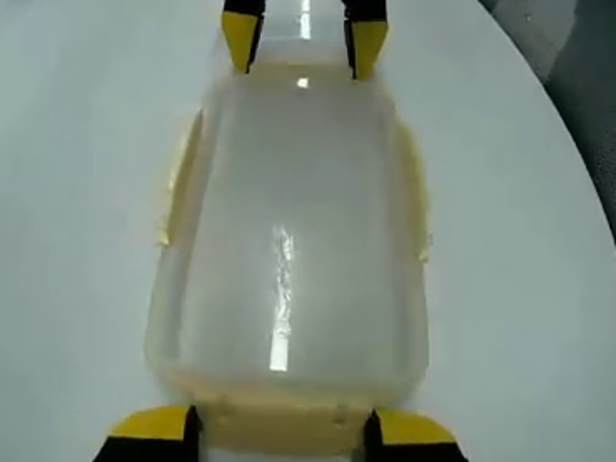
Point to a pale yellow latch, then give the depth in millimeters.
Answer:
[277,421], 112 millimeters

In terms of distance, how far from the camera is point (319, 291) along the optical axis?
14.5 cm

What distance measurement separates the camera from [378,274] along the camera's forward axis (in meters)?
0.150

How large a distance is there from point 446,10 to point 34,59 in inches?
16.63

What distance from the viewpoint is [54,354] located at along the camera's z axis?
4.74 inches

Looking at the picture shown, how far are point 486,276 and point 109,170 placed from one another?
0.203 m

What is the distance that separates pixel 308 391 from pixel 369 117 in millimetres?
151

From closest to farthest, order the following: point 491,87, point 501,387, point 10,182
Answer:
point 501,387
point 10,182
point 491,87

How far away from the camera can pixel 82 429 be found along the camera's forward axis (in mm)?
107

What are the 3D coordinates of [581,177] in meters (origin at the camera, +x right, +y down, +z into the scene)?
(0.201, -0.041, 0.199)

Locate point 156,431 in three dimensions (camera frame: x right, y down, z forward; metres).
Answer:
(-0.043, 0.057, 0.082)

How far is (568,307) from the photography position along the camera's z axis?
14.9cm

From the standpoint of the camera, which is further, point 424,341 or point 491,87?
point 491,87

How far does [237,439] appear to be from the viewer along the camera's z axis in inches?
4.34

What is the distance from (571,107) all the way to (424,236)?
26.4 cm

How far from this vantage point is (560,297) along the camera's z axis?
15.2cm

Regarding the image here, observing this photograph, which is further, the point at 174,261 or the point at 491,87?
the point at 491,87

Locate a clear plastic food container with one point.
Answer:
(287, 251)

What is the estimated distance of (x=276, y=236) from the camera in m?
0.156
